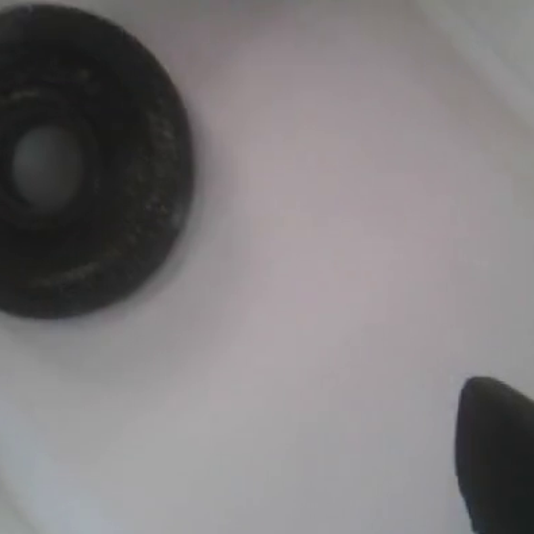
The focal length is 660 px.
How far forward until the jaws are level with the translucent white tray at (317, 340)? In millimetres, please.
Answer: The translucent white tray at (317, 340) is 85 millimetres ahead.
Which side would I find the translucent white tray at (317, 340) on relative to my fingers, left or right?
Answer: right
